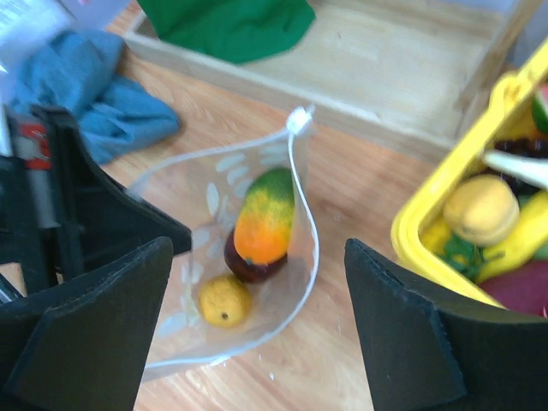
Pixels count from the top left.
Input: How far forward along the approach axis does the purple vegetable located at [520, 288] sit relative to the gripper's fingertips? Measure in cm. Round it.
Output: ~5 cm
Input: How big is the sideways gap from the hand to the purple vegetable located at [520, 288], and which way? Measure in cm. Round it.
Output: 23 cm right
